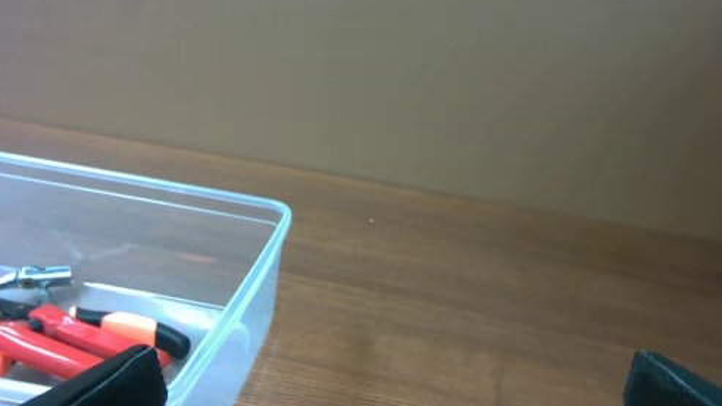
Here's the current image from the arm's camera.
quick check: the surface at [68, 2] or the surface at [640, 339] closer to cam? The surface at [640, 339].
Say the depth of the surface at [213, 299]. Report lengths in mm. 391 mm.
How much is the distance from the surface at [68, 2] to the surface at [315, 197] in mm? 401 mm.
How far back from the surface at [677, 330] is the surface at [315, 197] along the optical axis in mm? 159 mm.
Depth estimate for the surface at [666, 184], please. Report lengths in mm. 581 mm.
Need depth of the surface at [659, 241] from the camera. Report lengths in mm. 580 mm.
